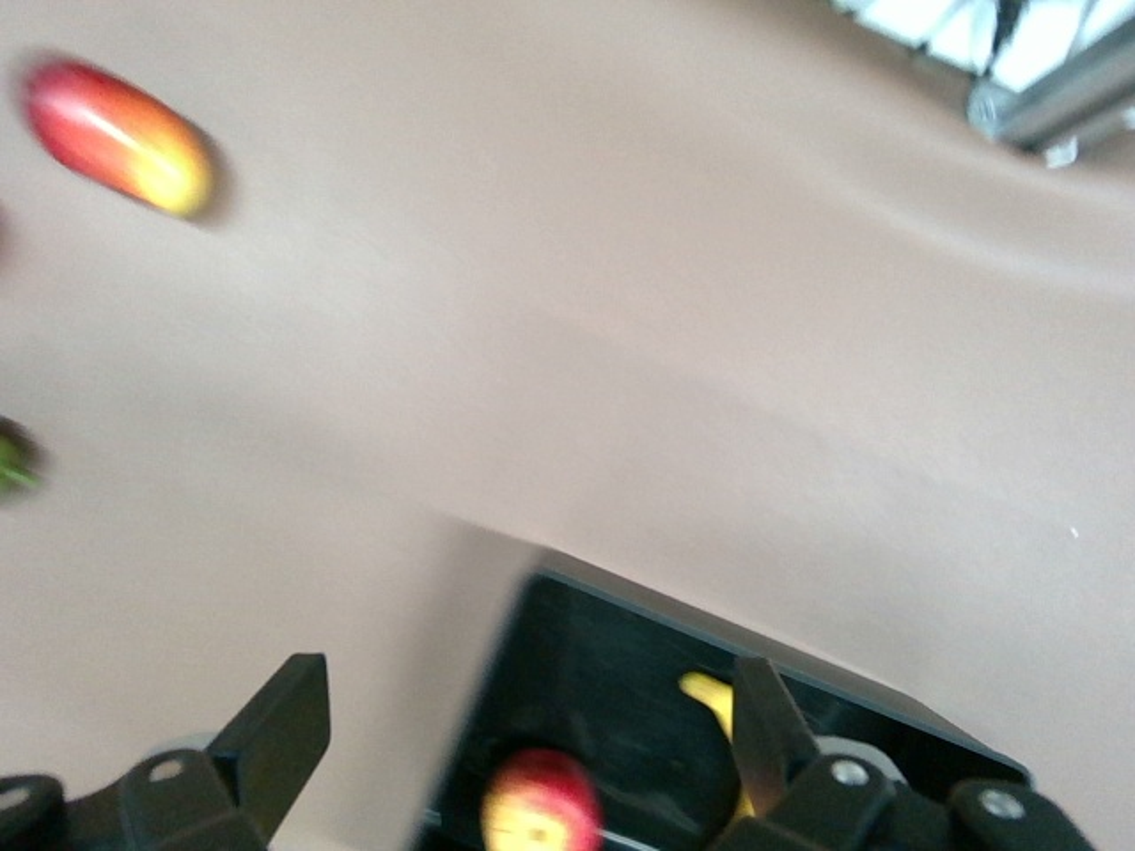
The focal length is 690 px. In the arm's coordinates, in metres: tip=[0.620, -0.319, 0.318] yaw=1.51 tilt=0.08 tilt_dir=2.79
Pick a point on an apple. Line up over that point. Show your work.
Apple: at (541, 802)
Going straight down, the gripper lands at: (549, 515)
Error right in the picture ~ -0.007 m
Error up in the picture ~ -0.174 m
Picture right, in the arm's axes = (cos(yaw), sin(yaw)) = (cos(1.51), sin(1.51)) = (0.061, 0.998)
Picture up, in the arm's axes = (-sin(yaw), cos(yaw)) = (-0.998, 0.061)
Move = error right * picture right + error up * picture up = -0.007 * (0.061, 0.998) + (-0.174) * (-0.998, 0.061) = (0.173, -0.018) m
Goal = tip + move = (0.620, -0.319) + (0.173, -0.018) = (0.793, -0.337) m
Length of the move = sqrt(0.173**2 + (-0.018)**2) = 0.174 m
Already lined up (within 0.02 m)? 0.174 >= 0.02, so no
